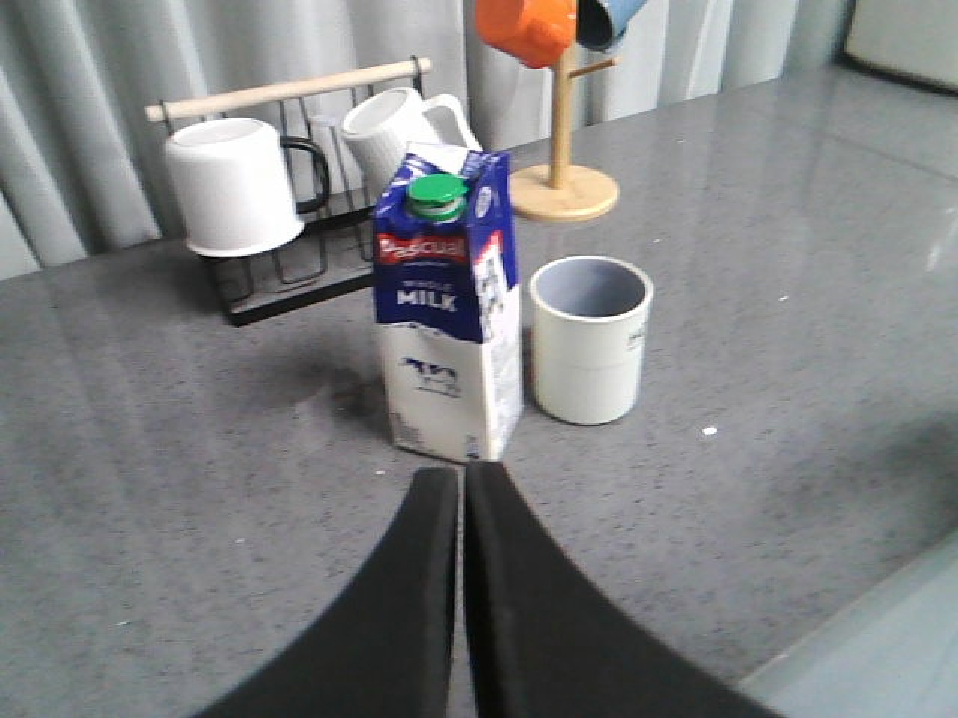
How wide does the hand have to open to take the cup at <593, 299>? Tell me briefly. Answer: About 7.4 cm.
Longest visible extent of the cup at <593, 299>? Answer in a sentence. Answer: It's 12.0 cm long.
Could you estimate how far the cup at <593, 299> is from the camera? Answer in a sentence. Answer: It's 54.1 cm away.
